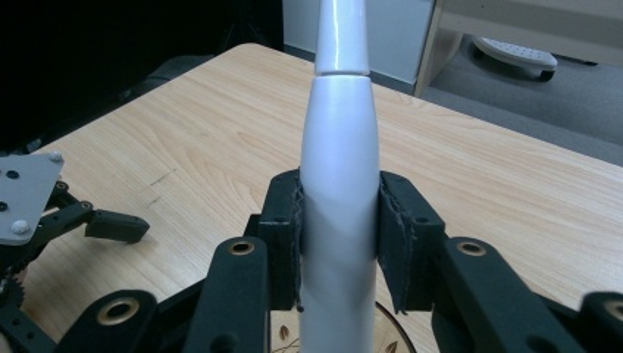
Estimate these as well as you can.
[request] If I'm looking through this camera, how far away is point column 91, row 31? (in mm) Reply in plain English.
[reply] I'd say 1164 millimeters.
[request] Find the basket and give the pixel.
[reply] I'd need a view that shows the basket, and this one doesn't.
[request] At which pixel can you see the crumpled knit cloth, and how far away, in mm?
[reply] I don't see any crumpled knit cloth in this image.
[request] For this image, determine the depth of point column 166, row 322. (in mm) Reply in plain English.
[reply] Approximately 62 millimeters.
